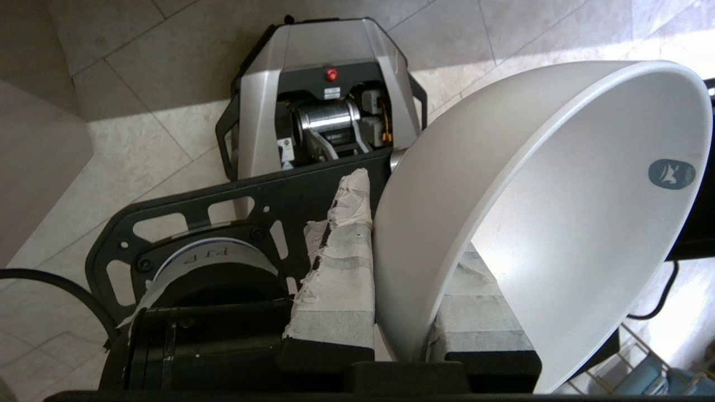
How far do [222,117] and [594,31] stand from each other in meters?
1.514

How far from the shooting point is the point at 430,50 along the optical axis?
121.6 centimetres

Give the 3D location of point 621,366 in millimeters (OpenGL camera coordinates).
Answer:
(2004, -1228, -2697)

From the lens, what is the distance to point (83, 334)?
107.2 cm

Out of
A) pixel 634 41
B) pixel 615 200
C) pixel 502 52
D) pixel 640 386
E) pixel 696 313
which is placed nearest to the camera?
pixel 615 200

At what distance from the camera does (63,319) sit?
3.410 feet

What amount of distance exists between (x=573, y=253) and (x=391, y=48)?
0.851m

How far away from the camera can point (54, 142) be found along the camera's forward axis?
0.708 meters

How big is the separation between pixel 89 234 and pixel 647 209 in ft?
4.038

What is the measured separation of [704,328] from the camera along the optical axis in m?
3.056

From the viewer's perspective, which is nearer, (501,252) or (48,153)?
(501,252)

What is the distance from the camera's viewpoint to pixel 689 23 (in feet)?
5.411

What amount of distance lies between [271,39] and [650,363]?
2733 mm

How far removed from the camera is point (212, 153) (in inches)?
42.01

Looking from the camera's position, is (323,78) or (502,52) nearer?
(323,78)

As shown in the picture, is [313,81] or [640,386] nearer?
[313,81]

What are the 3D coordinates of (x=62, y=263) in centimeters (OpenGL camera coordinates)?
(-83.6, -16.5, -100.5)

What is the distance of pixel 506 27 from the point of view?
1.298 metres

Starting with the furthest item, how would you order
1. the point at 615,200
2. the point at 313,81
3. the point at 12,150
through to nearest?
the point at 313,81
the point at 12,150
the point at 615,200

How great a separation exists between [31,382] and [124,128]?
0.817 m

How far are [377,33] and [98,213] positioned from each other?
0.905m

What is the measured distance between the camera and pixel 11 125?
0.566 metres

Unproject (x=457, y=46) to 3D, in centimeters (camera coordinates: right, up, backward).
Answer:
(34.5, 55.4, -125.0)
